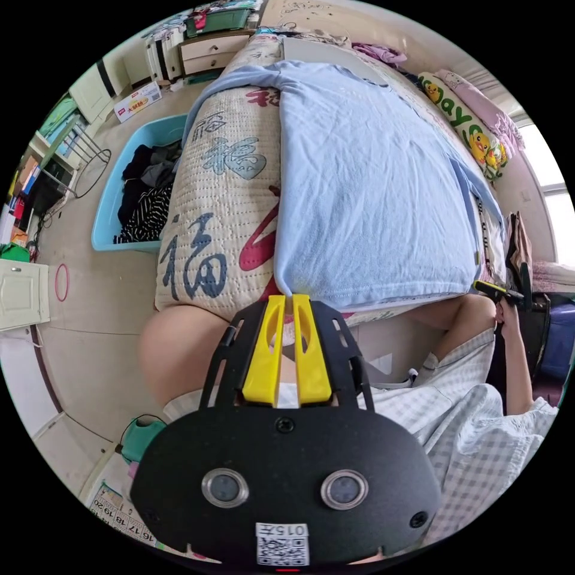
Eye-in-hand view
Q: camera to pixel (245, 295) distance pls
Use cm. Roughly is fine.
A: 19 centimeters
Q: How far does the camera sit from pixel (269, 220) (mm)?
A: 197 millimeters
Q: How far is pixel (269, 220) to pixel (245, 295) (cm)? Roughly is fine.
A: 10 centimeters
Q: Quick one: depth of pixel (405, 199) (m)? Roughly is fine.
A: 0.23 meters
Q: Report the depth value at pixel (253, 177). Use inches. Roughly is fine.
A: 8 inches
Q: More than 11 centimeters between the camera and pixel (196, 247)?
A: yes
